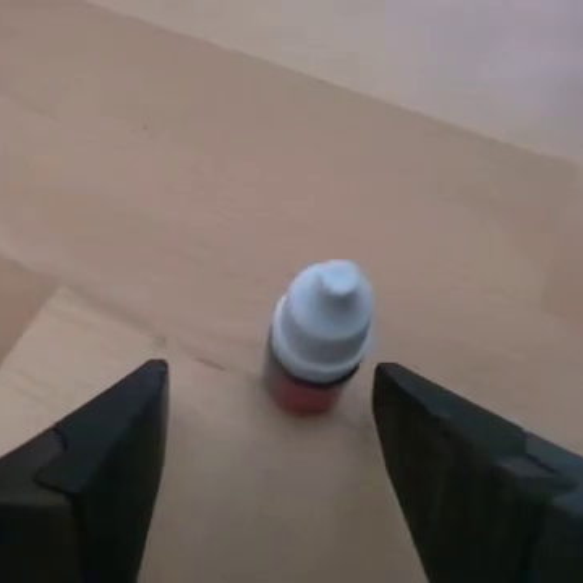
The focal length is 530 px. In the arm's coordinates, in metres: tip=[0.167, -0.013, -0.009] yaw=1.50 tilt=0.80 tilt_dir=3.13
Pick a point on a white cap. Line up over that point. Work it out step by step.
White cap: at (321, 332)
Where the gripper would land: (280, 375)
Error right in the picture ≈ 0.007 m
Error up in the picture ≈ 0.001 m
Picture right, in the arm's axes = (cos(yaw), sin(yaw)) = (cos(1.50), sin(1.50)) = (0.071, 0.997)
Picture up, in the arm's axes = (-sin(yaw), cos(yaw)) = (-0.997, 0.071)
Move = error right × picture right + error up × picture up = 0.007 × (0.071, 0.997) + 0.001 × (-0.997, 0.071) = (-0.001, 0.007) m
New position = tip + move = (0.167, -0.013) + (-0.001, 0.007) = (0.166, -0.006) m
Distance to move = √((-0.001)² + 0.007²) = 0.007 m
Already lined up (within 0.02 m)? 0.007 < 0.02, so yes
